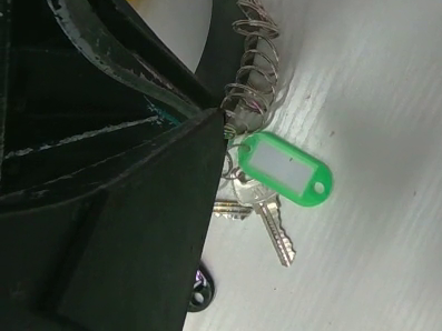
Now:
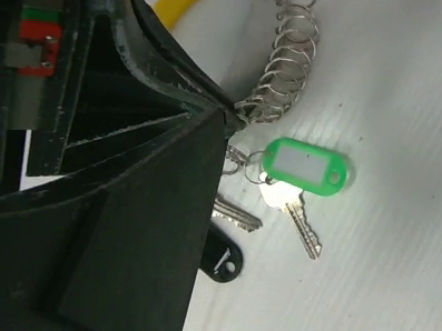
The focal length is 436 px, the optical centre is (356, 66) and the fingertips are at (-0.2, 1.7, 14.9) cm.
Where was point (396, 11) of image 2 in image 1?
out of view
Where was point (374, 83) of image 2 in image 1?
[346, 72]
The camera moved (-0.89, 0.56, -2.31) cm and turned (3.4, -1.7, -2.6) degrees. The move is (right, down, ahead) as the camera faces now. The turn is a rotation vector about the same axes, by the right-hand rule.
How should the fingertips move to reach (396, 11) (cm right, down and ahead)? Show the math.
Same point in image 1: out of view, so can't triangulate
Estimated depth ≈ 22.9 cm
Right of the camera = (x − centre x) × depth ÷ focal length = (396 − 356) × 22.9 ÷ 436 = 2.1 cm
Down from the camera = (y − centre y) × depth ÷ focal length = (11 − 66) × 22.9 ÷ 436 = -2.9 cm
From the fingertips = (right, down, depth) − fingertips = (2.1, -2.9, 22.9) − (-0.2, 1.7, 14.9) = (2.3, -4.6, 8.0) cm
Between the fingers? no
